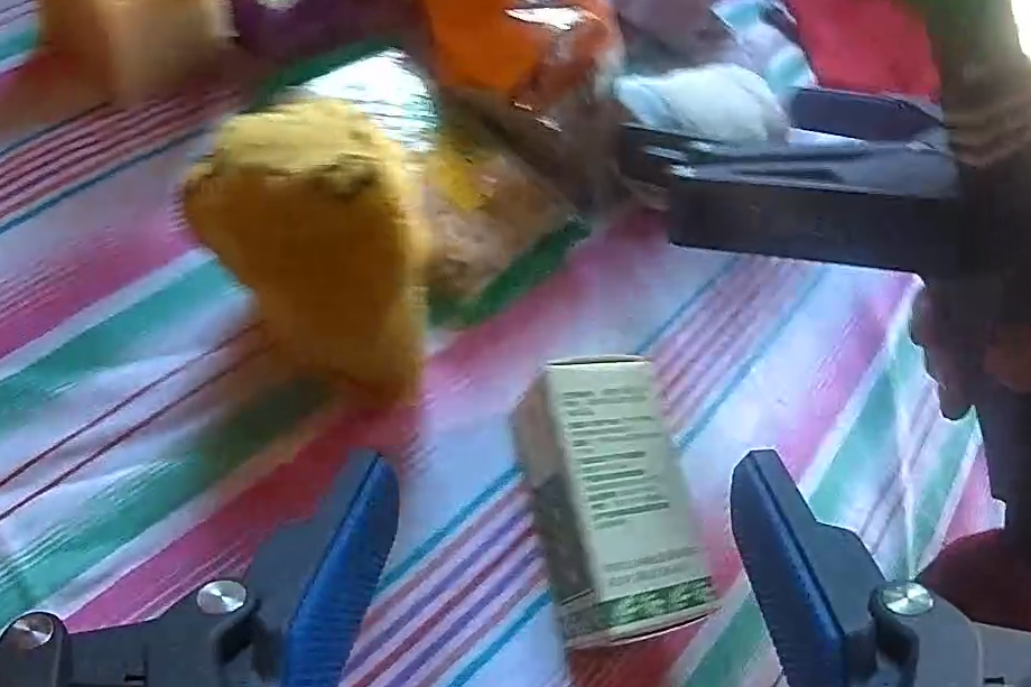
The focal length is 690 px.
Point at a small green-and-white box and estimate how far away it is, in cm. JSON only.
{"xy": [611, 493], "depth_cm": 16.0}
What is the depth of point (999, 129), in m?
0.13
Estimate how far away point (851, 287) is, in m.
0.29
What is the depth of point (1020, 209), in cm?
13.0
